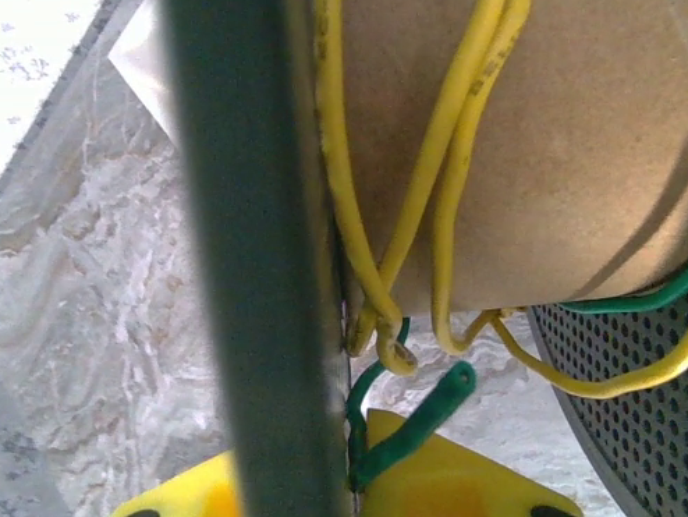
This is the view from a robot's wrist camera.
Depth order question: does the spot at pixel (659,151) come after the spot at pixel (201,396) going away from the camera? (yes/no)
Answer: No
Distance, the spot at pixel (6,81) to the spot at pixel (107,461)?
Answer: 35.1cm
Camera-to-spot at pixel (107,461) range?
Answer: 47.2cm
Distance of the brown cardboard core located at (603,119) from the lens?
Answer: 6.7cm
